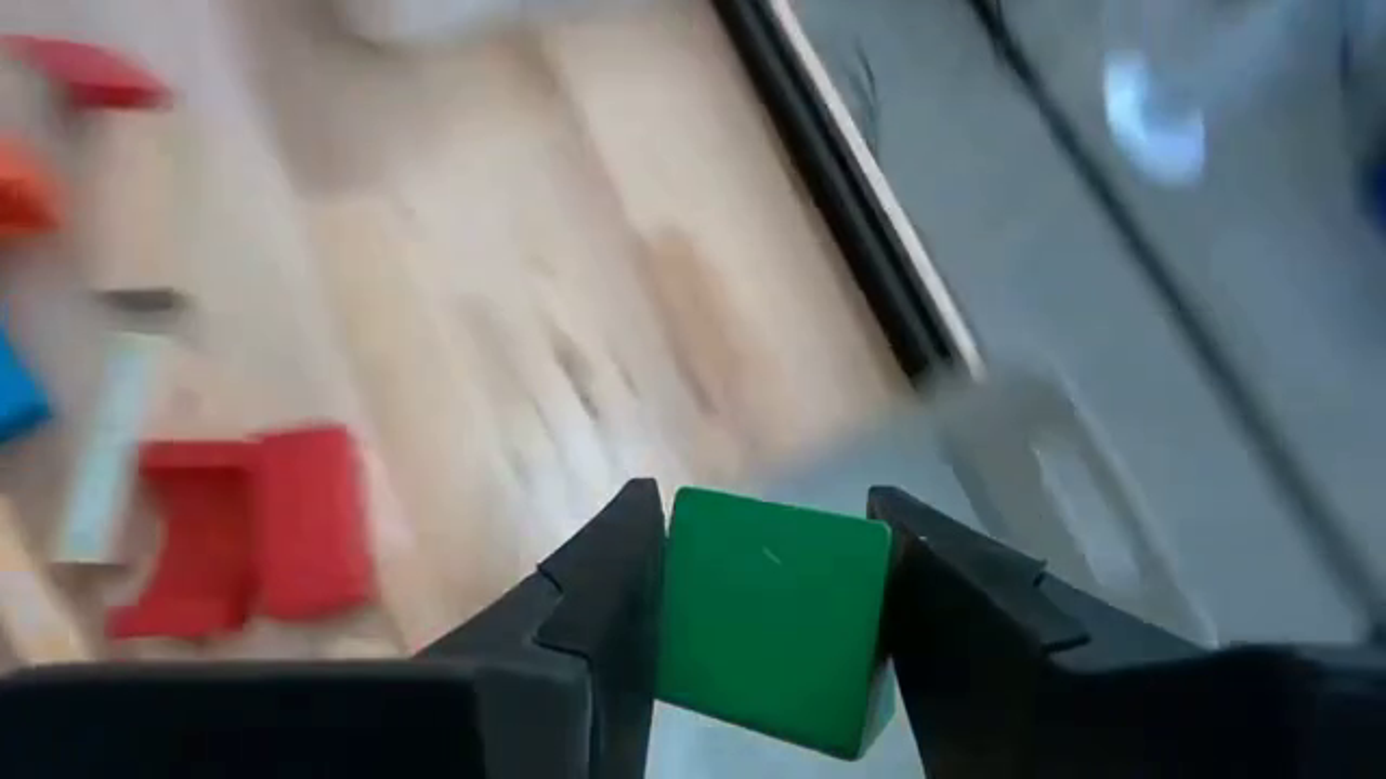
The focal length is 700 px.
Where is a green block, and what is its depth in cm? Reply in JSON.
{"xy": [772, 565], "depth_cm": 8.9}
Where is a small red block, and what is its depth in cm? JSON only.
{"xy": [102, 78], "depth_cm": 27.4}
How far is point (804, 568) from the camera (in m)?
0.089
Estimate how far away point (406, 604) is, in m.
0.255
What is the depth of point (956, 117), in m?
1.636
